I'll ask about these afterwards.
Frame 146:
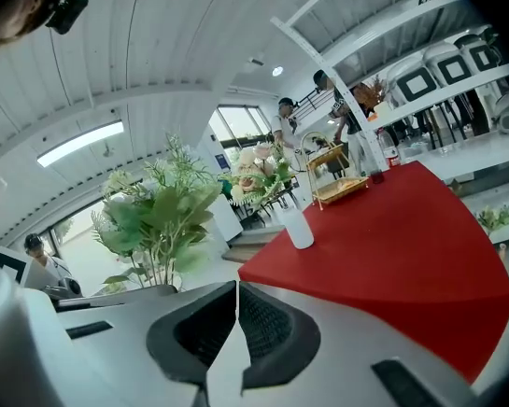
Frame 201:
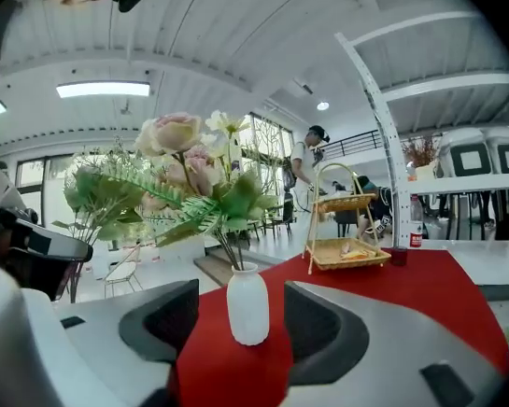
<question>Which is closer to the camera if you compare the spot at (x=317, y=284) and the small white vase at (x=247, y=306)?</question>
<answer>Of the spot at (x=317, y=284) and the small white vase at (x=247, y=306), nearest the camera position is the small white vase at (x=247, y=306).</answer>
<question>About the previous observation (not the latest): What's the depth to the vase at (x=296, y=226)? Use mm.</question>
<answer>In camera coordinates, the vase at (x=296, y=226) has a depth of 378 millimetres.</answer>
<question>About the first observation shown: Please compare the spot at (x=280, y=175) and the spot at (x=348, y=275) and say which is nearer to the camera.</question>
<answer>Comparing the spot at (x=280, y=175) with the spot at (x=348, y=275), the nearer to the camera is the spot at (x=348, y=275).</answer>
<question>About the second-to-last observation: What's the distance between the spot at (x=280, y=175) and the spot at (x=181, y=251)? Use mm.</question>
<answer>In the real scene, the spot at (x=280, y=175) and the spot at (x=181, y=251) are separated by 258 millimetres, point to point.</answer>
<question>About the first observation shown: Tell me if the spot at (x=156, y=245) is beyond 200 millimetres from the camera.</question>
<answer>nope</answer>
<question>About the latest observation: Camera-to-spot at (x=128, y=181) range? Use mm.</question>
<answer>The distance from the camera to the spot at (x=128, y=181) is 145 millimetres.</answer>
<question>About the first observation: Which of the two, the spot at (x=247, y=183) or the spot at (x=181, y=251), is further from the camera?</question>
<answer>Of the spot at (x=247, y=183) and the spot at (x=181, y=251), the more remote from the camera is the spot at (x=247, y=183).</answer>
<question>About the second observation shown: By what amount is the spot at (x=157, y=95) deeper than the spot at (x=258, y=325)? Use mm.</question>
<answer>Taking the spot at (x=258, y=325) as the reference, the spot at (x=157, y=95) is farther away by 1474 millimetres.</answer>
